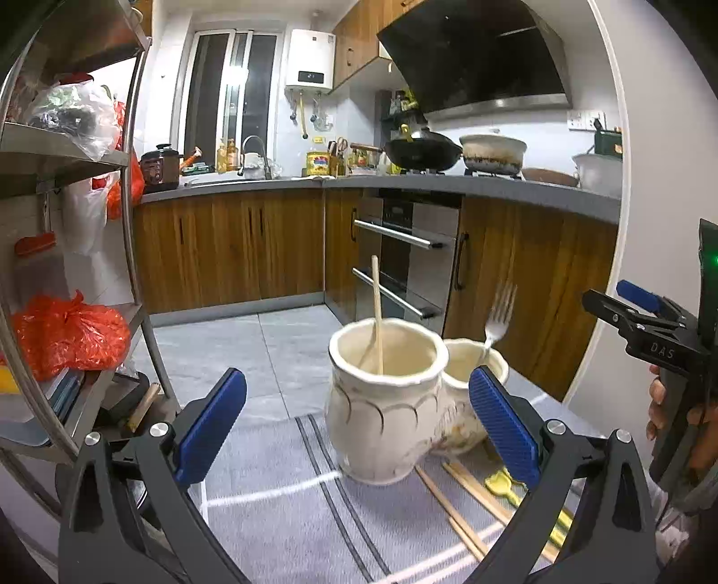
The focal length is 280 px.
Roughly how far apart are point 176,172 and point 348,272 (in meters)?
1.214

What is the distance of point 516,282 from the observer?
1.713ft

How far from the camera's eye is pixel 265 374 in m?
1.122

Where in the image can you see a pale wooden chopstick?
(377,315)

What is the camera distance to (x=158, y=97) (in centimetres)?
115.1

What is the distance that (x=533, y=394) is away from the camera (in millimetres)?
313

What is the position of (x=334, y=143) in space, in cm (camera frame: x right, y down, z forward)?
(-15.3, -109.0, 177.6)

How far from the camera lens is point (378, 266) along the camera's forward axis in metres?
1.082

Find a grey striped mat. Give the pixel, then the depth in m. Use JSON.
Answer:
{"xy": [287, 517], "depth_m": 0.170}

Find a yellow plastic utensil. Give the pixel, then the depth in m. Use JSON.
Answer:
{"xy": [507, 488], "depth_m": 0.184}

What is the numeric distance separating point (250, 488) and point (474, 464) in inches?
8.61

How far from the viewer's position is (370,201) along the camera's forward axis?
1.072 metres

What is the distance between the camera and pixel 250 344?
1334 millimetres

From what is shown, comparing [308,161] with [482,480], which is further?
[308,161]

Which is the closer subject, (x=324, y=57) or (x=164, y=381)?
(x=164, y=381)

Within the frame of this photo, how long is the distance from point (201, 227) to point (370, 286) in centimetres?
97.5

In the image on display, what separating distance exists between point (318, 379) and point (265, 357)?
29.7 cm

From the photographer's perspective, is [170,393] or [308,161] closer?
[170,393]

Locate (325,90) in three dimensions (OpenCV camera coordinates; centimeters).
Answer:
(-22.5, -155.1, 166.5)

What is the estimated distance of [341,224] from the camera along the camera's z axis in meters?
1.387
